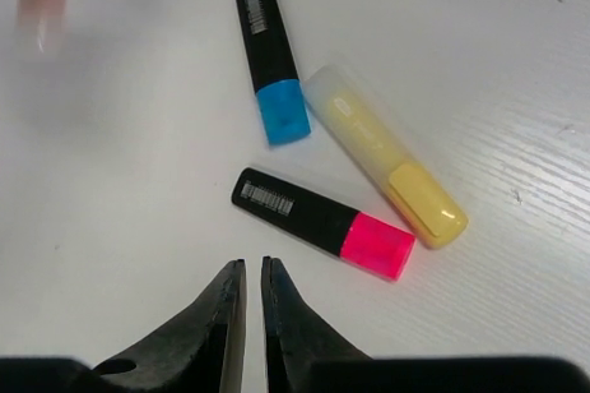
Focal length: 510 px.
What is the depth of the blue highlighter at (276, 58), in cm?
30.8
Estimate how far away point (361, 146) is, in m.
0.272
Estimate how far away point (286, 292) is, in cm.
11.5
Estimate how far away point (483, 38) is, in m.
0.269
